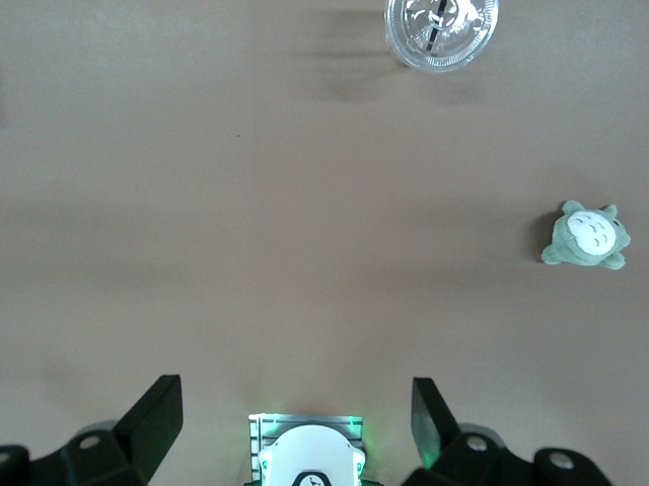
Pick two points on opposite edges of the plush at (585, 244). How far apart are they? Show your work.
True span ~ 7.5 cm
Opposite edges: (584, 265), (589, 210)
Span in pixels = sqrt((589 - 584)**2 + (265 - 210)**2) = 55 px
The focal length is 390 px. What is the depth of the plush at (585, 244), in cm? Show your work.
Distance = focal length * true span / span in pixels = 390 * 7.5 / 55 = 53.2 cm
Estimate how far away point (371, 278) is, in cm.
58.9
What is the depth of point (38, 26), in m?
0.469
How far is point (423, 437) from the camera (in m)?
0.130
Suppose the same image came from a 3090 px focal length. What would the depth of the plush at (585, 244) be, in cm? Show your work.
Distance = focal length * true span / span in pixels = 3090 * 7.5 / 55 = 421.4 cm
